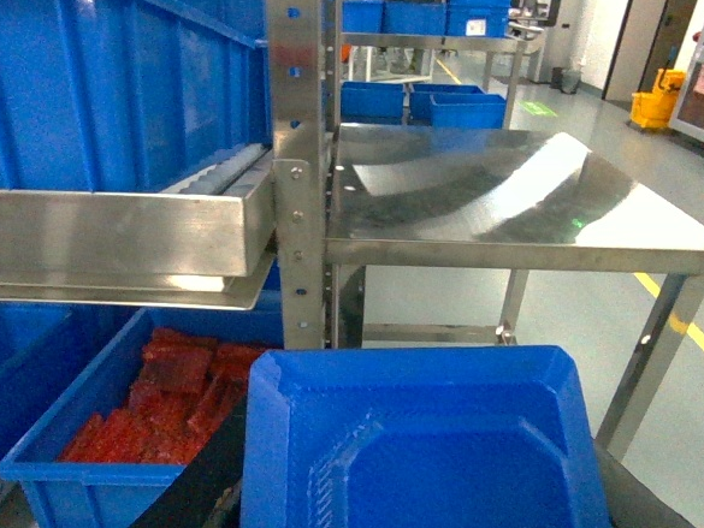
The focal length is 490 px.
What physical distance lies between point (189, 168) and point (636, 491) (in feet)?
1.73

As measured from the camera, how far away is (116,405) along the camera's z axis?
35.93 inches

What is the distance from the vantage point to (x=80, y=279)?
1.364 feet

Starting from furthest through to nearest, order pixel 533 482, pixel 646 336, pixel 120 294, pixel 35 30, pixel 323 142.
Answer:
pixel 646 336, pixel 323 142, pixel 120 294, pixel 35 30, pixel 533 482

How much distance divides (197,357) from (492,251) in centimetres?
64.5

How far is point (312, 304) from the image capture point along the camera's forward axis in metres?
0.61

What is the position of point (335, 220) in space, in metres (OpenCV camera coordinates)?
(-0.024, -0.061, 0.695)

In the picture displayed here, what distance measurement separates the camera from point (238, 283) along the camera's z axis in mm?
458

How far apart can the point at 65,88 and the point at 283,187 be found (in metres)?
0.22

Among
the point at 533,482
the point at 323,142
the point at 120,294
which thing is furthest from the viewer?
the point at 323,142

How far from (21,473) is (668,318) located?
3.052 feet

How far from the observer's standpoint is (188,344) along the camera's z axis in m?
1.04

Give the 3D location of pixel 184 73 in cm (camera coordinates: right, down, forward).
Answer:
(-17.2, -19.6, 50.6)

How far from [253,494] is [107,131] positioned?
1.290 ft

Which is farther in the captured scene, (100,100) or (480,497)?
(100,100)

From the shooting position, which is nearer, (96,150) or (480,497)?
(480,497)

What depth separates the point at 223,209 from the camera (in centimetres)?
39.5

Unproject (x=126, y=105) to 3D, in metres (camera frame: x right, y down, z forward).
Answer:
(-0.181, -0.128, 0.395)

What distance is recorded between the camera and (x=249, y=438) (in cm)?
6.5

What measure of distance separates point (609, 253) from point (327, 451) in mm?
689

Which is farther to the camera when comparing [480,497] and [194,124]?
[194,124]

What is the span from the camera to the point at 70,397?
2.547 feet

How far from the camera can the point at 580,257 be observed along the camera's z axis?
657mm
